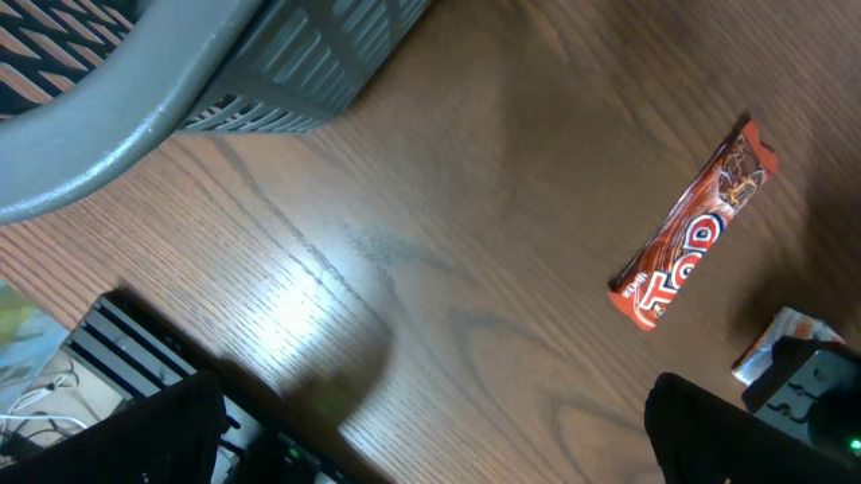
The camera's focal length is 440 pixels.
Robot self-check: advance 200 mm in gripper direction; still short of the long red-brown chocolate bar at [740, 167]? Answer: Yes.
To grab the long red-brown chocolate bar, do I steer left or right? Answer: Right.
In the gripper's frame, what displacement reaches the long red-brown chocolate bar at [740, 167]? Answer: 249 mm right, 27 mm down, 273 mm forward.
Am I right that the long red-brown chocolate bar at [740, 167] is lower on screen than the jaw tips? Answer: No.
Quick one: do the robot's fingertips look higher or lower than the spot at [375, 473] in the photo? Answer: Higher.
